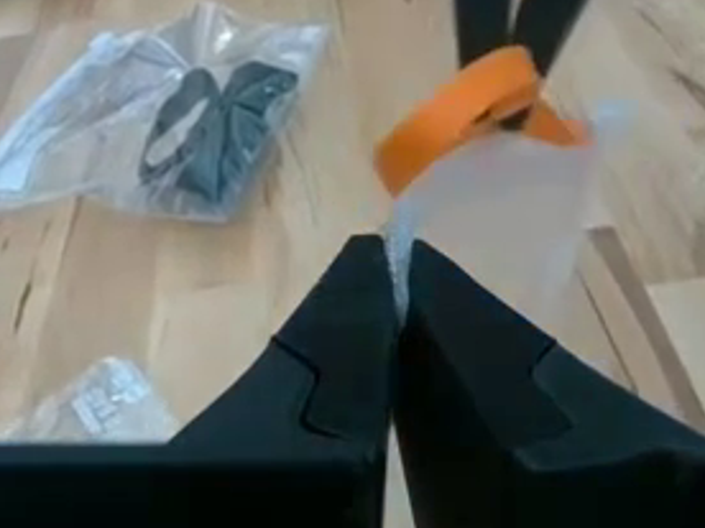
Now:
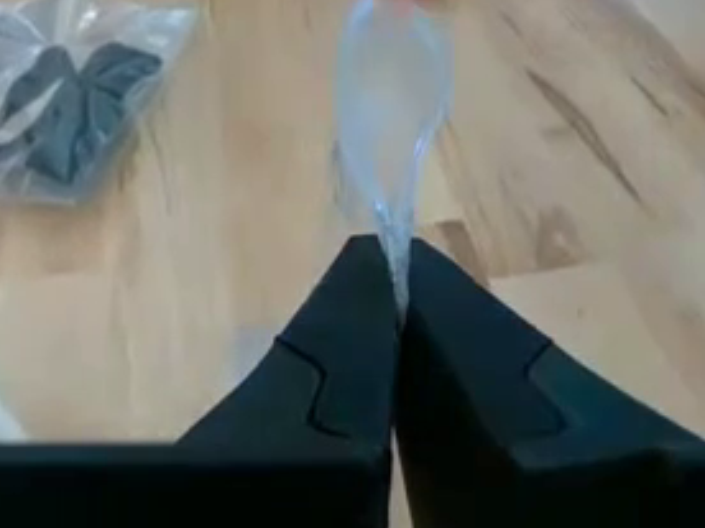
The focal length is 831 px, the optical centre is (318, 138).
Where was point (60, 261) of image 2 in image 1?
[214, 276]
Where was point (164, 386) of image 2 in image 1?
hidden
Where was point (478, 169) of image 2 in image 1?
[626, 173]
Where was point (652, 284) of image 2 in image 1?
out of view
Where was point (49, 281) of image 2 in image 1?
[206, 296]
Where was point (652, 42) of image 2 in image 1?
out of view
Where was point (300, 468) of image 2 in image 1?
on the gripper
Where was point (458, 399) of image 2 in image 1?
on the gripper
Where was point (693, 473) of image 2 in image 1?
on the gripper
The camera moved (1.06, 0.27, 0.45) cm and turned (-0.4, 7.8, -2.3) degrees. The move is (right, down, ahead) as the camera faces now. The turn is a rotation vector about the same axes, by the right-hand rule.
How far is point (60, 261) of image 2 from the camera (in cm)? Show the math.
Match in image 1: (214, 276)
Lens distortion: small
Without the rotation = (214, 276) rotated by (0.4, -7.8, 2.3) degrees = (91, 267)
Parallax in x = 91 - 60 = 31 px
Pixels from centre = 91 - 318 = -227 px
Depth = (focal length * move right - pixels from centre * move ahead) / parallax = (831 * 1.06 - (-227) * 0.45) / 31 = (880.86 - (-102.15)) / 31 = 983.01 / 31 = 31.7 cm
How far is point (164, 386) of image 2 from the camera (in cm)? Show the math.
Match in image 1: hidden, so can't triangulate
Estimated depth ≈ 26.2 cm
